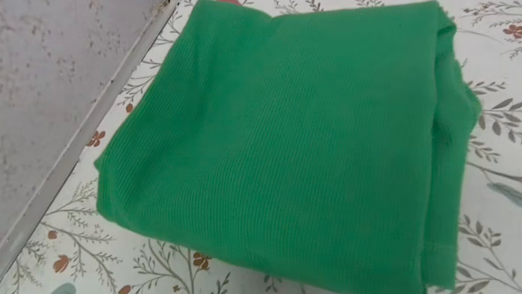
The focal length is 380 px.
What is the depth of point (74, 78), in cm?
37.3
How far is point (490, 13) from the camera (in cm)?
29.4
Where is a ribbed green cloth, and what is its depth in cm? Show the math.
Location: (283, 158)
Endpoints: (153, 82), (463, 169)
Apparent size = sqrt((463 - 153)^2 + (169 - 82)^2) = 322 px
Real size: about 16.3 cm
Distance from the camera = focal length * real size / apparent size = 380 * 16.3 / 322 = 19.2 cm
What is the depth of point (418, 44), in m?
0.200
